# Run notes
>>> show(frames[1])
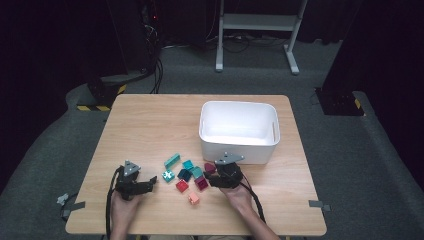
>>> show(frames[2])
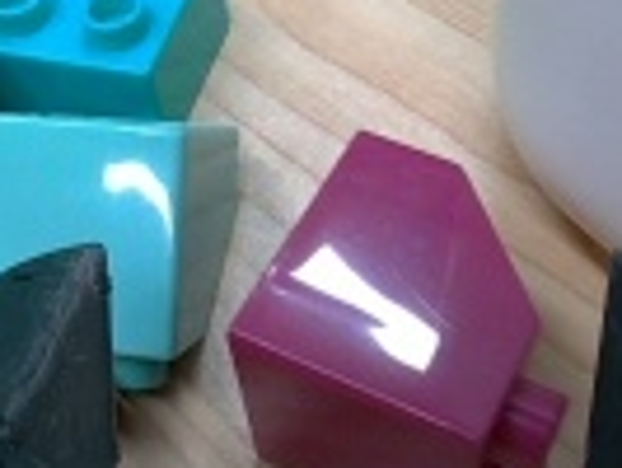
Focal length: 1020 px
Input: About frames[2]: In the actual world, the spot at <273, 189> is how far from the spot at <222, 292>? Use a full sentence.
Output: The distance of the spot at <273, 189> from the spot at <222, 292> is about 2.0 cm.
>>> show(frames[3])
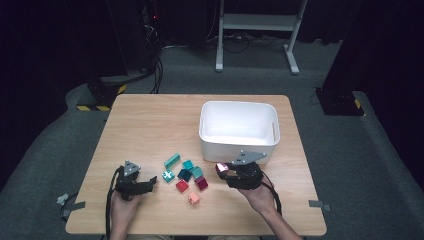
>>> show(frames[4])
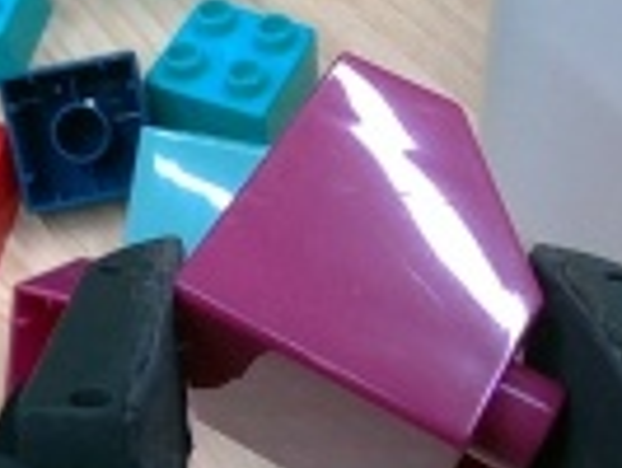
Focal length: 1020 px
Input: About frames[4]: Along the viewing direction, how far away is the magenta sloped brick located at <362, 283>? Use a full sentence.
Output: Measured from the camera, the magenta sloped brick located at <362, 283> is 9.6 cm away.
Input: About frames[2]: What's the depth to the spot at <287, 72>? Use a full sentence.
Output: The range from the camera to the spot at <287, 72> is 17.2 cm.
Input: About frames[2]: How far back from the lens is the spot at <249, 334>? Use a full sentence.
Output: The image puts the spot at <249, 334> at a depth of 10.5 cm.
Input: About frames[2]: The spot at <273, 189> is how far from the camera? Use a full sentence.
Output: The distance from the camera to the spot at <273, 189> comes out to 15.7 cm.
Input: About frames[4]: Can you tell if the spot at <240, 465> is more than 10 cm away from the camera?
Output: Yes.
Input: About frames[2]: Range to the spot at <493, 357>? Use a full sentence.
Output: From the look of it, the spot at <493, 357> is 10.2 cm from the camera.
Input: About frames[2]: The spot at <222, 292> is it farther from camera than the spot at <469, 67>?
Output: No.
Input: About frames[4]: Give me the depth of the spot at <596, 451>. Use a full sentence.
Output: From the lens, the spot at <596, 451> is about 8.5 cm away.
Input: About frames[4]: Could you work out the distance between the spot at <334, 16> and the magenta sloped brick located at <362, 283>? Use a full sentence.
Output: The vector from the spot at <334, 16> to the magenta sloped brick located at <362, 283> has a length of 19.5 cm.
